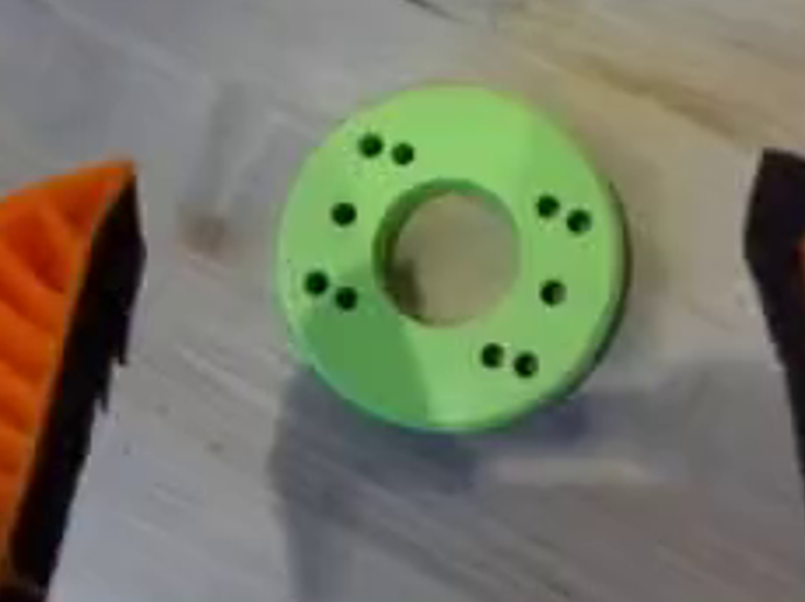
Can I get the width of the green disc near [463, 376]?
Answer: about 8.8 cm
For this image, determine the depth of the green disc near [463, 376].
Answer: about 31.7 cm
